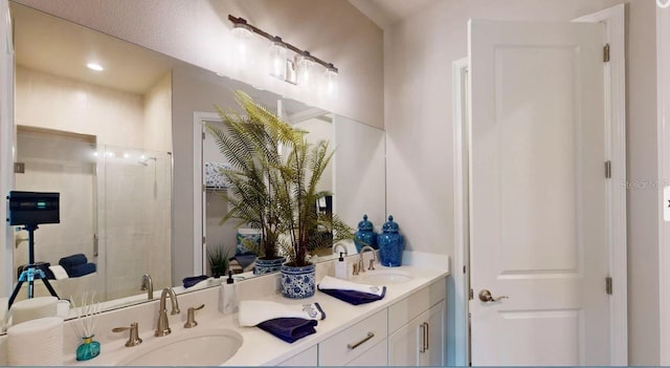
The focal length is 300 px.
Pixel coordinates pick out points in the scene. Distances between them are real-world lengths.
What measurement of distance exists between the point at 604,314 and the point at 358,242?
1334 millimetres

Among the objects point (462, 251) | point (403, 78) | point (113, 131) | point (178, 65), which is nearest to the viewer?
point (113, 131)

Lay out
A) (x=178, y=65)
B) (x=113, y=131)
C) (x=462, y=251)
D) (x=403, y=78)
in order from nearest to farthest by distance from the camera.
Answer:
(x=113, y=131) → (x=178, y=65) → (x=462, y=251) → (x=403, y=78)

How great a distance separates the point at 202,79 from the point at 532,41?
1.57 meters

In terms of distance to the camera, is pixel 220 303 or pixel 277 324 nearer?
pixel 277 324

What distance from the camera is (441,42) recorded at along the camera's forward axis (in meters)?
2.10

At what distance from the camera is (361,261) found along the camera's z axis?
80.6 inches

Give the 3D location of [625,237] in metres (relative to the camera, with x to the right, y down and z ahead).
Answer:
(1.36, 0.25, 1.38)

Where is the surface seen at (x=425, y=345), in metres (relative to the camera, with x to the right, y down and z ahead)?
(0.54, 0.96, 1.75)

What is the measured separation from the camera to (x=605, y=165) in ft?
4.63

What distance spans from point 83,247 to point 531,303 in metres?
1.85

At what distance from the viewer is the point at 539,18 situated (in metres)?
1.71

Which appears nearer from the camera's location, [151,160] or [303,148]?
[151,160]

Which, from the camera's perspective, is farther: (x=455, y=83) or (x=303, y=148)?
(x=455, y=83)

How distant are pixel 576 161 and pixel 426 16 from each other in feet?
4.74

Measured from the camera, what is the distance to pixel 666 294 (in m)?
0.96

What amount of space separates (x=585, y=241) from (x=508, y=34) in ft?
3.47

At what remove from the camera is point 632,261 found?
1.38 m

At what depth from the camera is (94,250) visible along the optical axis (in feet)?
3.35

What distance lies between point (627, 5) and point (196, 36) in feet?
6.66

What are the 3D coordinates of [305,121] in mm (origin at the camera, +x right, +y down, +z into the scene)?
(-185, -389, 1827)

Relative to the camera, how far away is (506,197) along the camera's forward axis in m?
1.41

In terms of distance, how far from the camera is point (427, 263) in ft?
6.93
